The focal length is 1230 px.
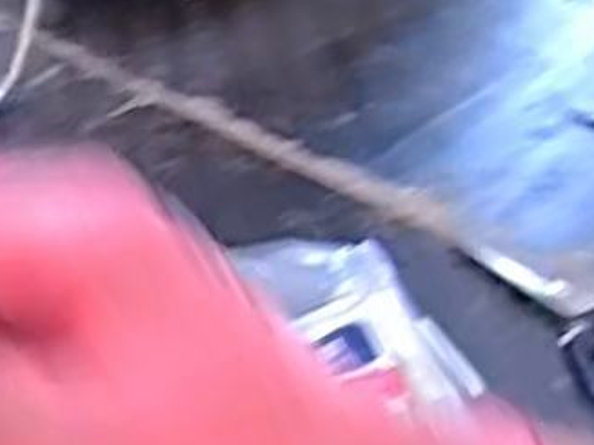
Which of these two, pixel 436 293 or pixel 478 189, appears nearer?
pixel 436 293

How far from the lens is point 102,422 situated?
0.22 meters

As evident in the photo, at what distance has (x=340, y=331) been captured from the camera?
0.71m

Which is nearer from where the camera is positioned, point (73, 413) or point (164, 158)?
point (73, 413)

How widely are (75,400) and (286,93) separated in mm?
752

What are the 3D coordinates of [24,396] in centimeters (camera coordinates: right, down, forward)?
(-4.9, 3.1, 21.9)

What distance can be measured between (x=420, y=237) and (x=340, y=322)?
0.347 ft

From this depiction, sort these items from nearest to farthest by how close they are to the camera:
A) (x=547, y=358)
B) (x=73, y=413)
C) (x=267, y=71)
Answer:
(x=73, y=413) → (x=547, y=358) → (x=267, y=71)

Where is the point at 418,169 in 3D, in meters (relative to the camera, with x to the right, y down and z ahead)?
(0.089, -0.039, 0.917)

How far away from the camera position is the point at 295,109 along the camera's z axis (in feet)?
3.09

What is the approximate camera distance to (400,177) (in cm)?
90.2

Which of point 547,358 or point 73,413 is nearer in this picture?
point 73,413

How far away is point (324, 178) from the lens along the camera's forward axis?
866 mm

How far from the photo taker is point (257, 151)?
0.89 metres

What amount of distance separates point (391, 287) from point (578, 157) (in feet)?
0.86

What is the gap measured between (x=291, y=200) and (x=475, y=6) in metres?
0.45

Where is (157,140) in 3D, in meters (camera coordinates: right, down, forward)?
(-0.103, -0.060, 0.901)

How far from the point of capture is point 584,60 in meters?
1.06

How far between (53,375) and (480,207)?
69.5cm

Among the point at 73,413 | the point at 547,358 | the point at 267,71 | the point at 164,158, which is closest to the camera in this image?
the point at 73,413

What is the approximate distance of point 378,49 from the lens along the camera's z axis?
1.05 meters

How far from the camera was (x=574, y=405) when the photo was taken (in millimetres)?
711
